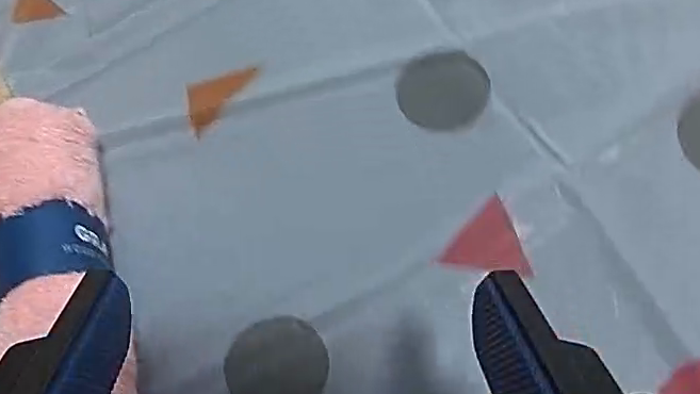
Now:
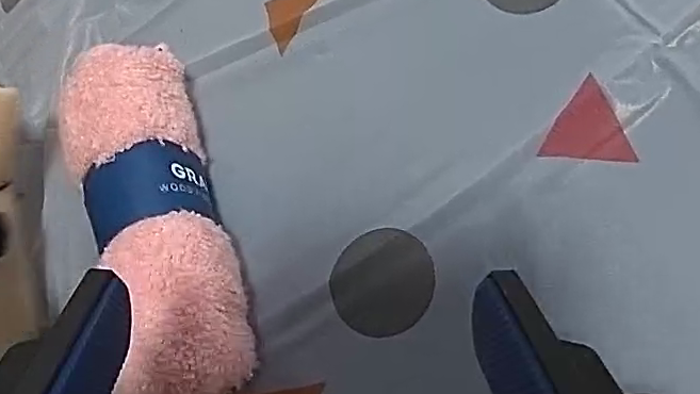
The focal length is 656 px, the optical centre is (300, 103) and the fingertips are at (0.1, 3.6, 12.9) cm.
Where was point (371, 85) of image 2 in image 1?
[282, 180]
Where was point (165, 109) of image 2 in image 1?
[76, 171]
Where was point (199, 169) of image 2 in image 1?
[102, 235]
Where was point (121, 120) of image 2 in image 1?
[33, 176]
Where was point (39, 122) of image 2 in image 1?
out of view
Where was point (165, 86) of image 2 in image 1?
[79, 150]
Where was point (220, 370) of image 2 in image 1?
out of view
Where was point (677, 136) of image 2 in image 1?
[572, 257]
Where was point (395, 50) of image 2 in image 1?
[309, 150]
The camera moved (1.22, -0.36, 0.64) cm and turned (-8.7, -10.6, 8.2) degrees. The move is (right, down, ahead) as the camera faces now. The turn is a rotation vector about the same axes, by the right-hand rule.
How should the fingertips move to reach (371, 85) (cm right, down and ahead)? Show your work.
In image 1: (282, 180)
Lens distortion: small
Corrected for the turn = (282, 180) rotated by (8.7, 10.6, -8.2) degrees = (408, 73)
Disparity in x = 408 − 371 = 37 px
Pixels from centre = 408 − 300 = 108 px
Depth = (focal length × move right − pixels from centre × move ahead) / disparity = (656 × 1.22 − 108 × 0.64) / 37 = (800.32 − 69.12) / 37 = 731.2 / 37 = 19.8 cm
Right of the camera = (x − centre x) × depth / focal length = (371 − 300) × 19.8 / 656 = 2.1 cm
Down from the camera = (y − centre y) × depth / focal length = (85 − 103) × 19.8 / 656 = -0.5 cm
From the fingertips = (right, down, depth) − fingertips = (2.1, -0.5, 19.8) − (0.1, 3.6, 12.9) = (2.0, -4.1, 6.9) cm
Between the fingers? no
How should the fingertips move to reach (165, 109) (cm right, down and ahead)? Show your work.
In image 1: (76, 171)
Lens distortion: too large to triangulate
Estimated depth ≈ 20.3 cm
Right of the camera = (x − centre x) × depth / focal length = (165 − 300) × 20.3 / 656 = -4.2 cm
Down from the camera = (y − centre y) × depth / focal length = (109 − 103) × 20.3 / 656 = 0.2 cm
From the fingertips = (right, down, depth) − fingertips = (-4.2, 0.2, 20.3) − (0.1, 3.6, 12.9) = (-4.3, -3.4, 7.4) cm
Between the fingers? no
